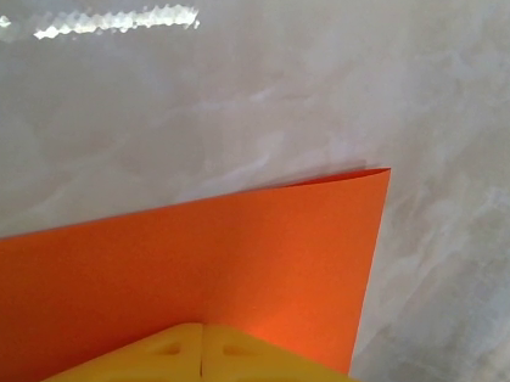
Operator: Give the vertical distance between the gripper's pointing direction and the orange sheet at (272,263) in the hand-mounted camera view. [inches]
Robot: 0.5 inches up
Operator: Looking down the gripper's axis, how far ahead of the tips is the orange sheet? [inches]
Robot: 0.4 inches
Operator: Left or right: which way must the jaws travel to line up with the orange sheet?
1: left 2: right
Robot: 2
